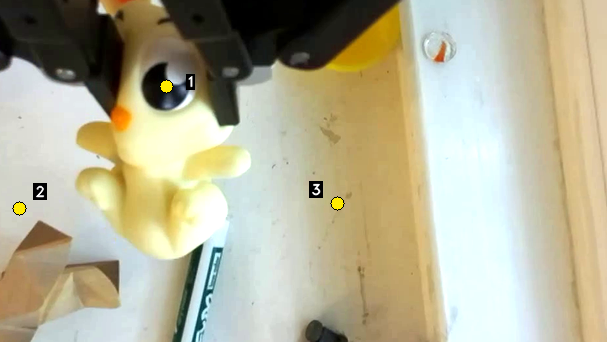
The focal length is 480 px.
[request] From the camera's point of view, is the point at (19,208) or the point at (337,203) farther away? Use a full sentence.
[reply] In terms of distance to the camera, between the point at (337,203) and the point at (19,208) the larger belongs to the point at (337,203).
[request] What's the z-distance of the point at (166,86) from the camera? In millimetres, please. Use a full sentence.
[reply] The picture puts the point at (166,86) at a depth of 141 mm.
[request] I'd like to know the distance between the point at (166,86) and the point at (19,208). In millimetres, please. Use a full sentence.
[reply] The point at (166,86) and the point at (19,208) sit about 178 mm from each other.
